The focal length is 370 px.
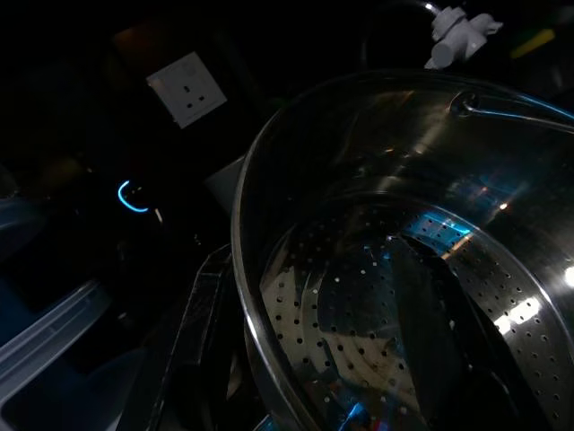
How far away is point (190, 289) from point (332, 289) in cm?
10.1

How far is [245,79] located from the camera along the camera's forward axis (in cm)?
55.2

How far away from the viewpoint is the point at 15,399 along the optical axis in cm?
29.5

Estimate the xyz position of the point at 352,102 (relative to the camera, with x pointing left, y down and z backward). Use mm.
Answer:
(-27, -48, -159)

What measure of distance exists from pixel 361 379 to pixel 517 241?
0.11 m

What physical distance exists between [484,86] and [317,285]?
0.12 m

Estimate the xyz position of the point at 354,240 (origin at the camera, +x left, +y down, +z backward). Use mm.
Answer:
(-32, 13, -181)

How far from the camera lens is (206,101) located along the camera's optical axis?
53.3 centimetres

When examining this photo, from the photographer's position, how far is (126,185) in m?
0.50

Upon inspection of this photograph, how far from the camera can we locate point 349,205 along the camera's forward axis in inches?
7.40

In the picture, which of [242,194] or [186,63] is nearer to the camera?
[242,194]

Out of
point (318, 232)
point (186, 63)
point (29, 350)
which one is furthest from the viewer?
point (186, 63)

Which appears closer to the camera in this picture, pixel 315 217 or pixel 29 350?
pixel 315 217

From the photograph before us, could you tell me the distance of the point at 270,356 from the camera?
0.227 feet

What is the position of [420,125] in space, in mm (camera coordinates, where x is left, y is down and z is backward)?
(-65, -44, -181)

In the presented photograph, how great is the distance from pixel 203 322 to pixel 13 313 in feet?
1.49

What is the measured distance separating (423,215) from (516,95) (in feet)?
0.23

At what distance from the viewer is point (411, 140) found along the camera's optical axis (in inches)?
7.32

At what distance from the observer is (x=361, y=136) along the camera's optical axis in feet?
0.58

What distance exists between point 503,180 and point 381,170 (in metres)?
0.06

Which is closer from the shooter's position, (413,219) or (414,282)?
(414,282)

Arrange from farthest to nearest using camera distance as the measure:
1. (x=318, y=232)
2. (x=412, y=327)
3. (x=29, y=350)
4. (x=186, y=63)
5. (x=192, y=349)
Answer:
(x=186, y=63), (x=29, y=350), (x=318, y=232), (x=412, y=327), (x=192, y=349)

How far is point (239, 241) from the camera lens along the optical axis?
0.08 metres
